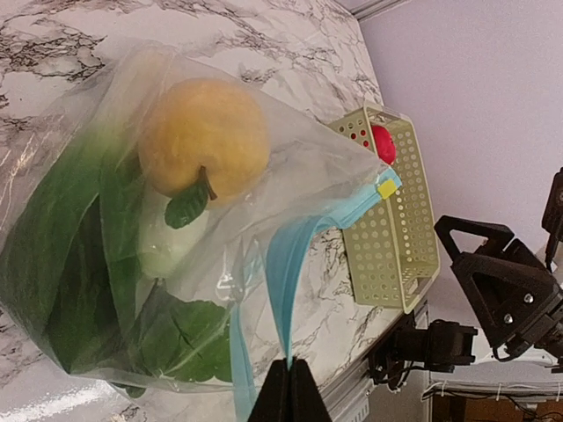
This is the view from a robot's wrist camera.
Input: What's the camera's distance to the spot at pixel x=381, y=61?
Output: 661 mm
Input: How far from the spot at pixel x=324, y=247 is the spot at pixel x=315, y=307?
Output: 79 mm
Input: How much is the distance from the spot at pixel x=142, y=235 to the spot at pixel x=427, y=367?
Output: 474 mm
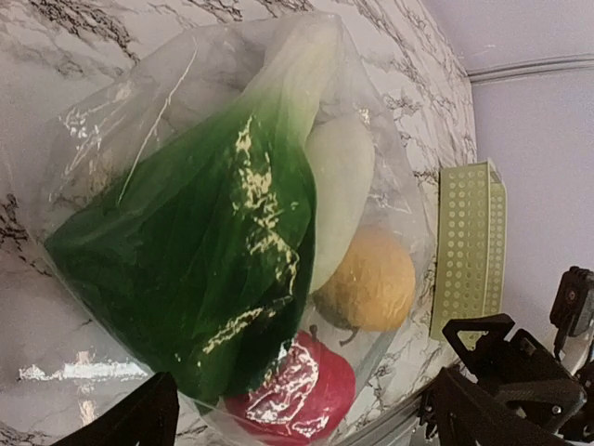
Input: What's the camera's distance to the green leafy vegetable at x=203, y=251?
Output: 115 mm
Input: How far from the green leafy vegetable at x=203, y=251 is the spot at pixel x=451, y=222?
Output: 413 mm
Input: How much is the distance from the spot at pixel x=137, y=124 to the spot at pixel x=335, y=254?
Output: 136 mm
